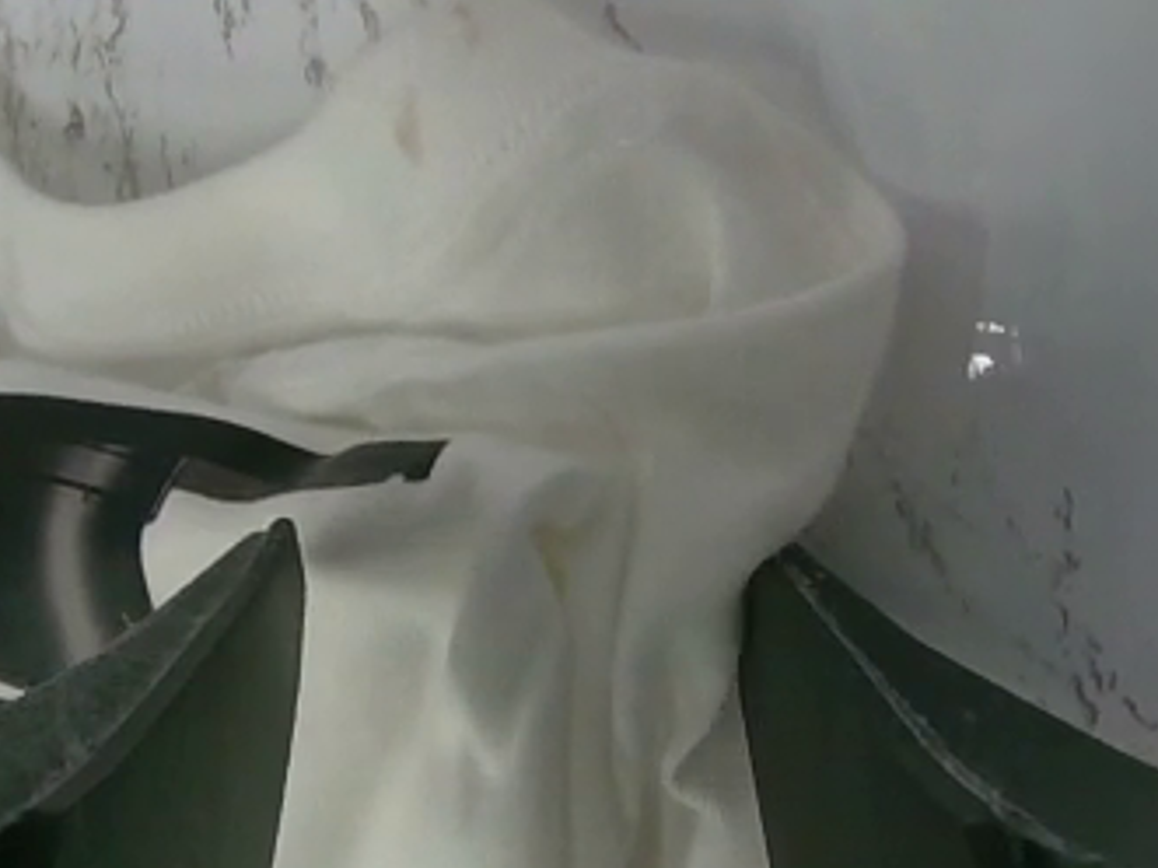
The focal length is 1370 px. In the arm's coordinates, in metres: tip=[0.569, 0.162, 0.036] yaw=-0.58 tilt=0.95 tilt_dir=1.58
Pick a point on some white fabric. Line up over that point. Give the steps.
White fabric: at (547, 250)
Spot straight below the gripper: (518, 569)
Offset right in the picture ~ -0.002 m
Offset up in the picture ~ 0.034 m
Picture right, in the arm's axes = (cos(yaw), sin(yaw)) = (cos(-0.58), sin(-0.58)) = (0.836, -0.548)
Picture up, in the arm's axes = (-sin(yaw), cos(yaw)) = (0.548, 0.836)
Move = offset right * picture right + offset up * picture up = -0.002 * (0.836, -0.548) + 0.034 * (0.548, 0.836) = (0.017, 0.030) m
New position = tip + move = (0.569, 0.162) + (0.017, 0.030) = (0.586, 0.192) m
Distance to move = sqrt(0.017**2 + 0.030**2) = 0.034 m
Already lined up (within 0.02 m)? 0.034 >= 0.02, so no
